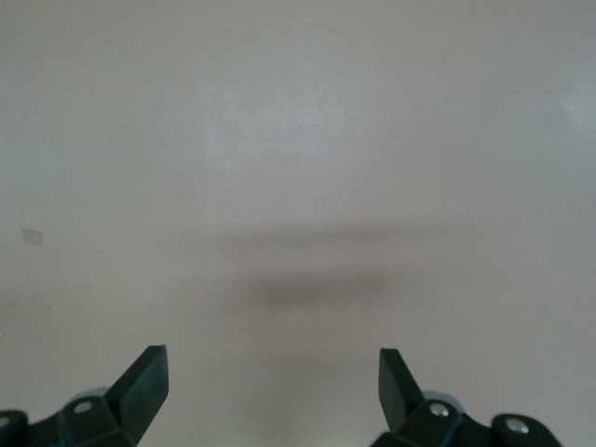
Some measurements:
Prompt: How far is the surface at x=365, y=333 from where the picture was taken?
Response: 583 mm.

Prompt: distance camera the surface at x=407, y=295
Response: 575 mm.

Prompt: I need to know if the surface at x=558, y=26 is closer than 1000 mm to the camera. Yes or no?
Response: Yes.

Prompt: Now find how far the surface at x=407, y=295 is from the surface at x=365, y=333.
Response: 92 mm.

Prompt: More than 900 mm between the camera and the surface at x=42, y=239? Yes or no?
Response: No.

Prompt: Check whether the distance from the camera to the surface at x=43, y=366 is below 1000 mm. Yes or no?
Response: Yes.

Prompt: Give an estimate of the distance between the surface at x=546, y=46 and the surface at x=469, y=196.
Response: 245 mm.

